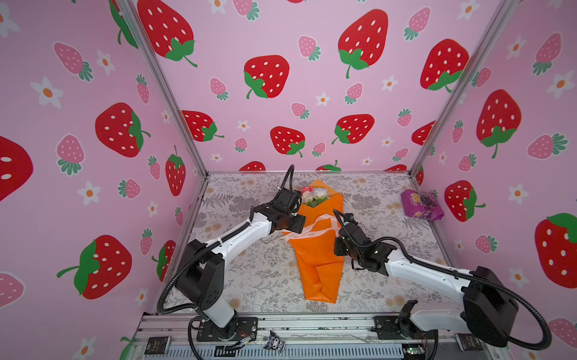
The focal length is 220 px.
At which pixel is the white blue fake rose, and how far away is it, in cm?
(320, 192), 103.8 cm
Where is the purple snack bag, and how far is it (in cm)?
(425, 206), 102.5 cm
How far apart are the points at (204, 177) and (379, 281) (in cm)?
104.3
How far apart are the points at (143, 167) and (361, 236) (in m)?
0.820
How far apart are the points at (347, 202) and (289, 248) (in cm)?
38.3
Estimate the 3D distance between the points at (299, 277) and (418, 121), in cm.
90.0
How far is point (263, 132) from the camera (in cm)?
108.6
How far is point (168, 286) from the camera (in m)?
0.385
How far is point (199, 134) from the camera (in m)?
1.083
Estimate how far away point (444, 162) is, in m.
1.024
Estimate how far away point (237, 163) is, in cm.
122.1
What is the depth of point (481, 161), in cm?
83.3
